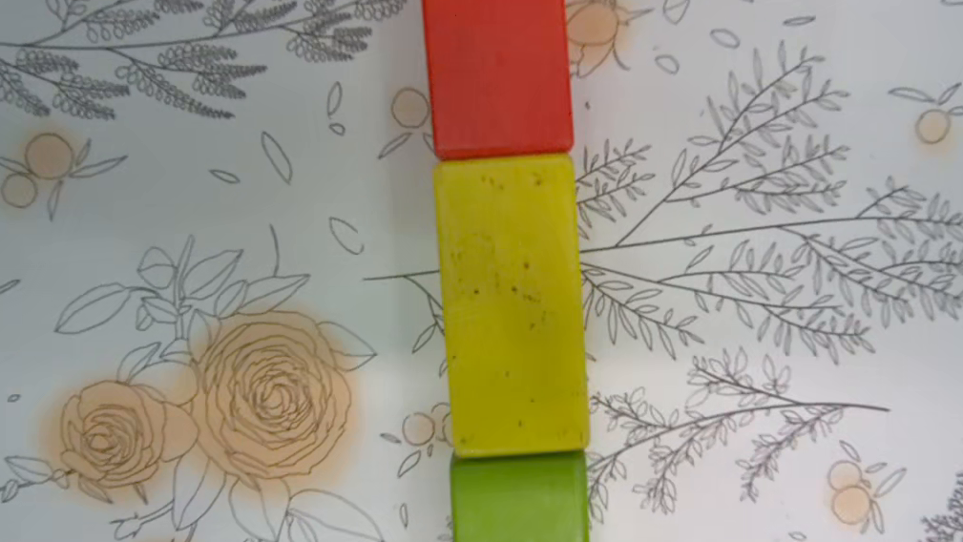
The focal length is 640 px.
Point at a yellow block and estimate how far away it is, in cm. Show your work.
Position in the image: (506, 198)
Endpoints: (503, 157), (521, 453)
Apparent size = sqrt((521 - 503)**2 + (453 - 157)**2) = 297 px
Real size ~ 5.9 cm
Distance from the camera = focal length * real size / apparent size = 640 * 5.9 / 297 = 12.7 cm
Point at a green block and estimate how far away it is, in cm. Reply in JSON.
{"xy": [518, 497], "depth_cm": 13.8}
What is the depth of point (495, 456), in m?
0.139
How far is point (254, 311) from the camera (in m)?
0.164
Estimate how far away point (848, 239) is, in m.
0.166
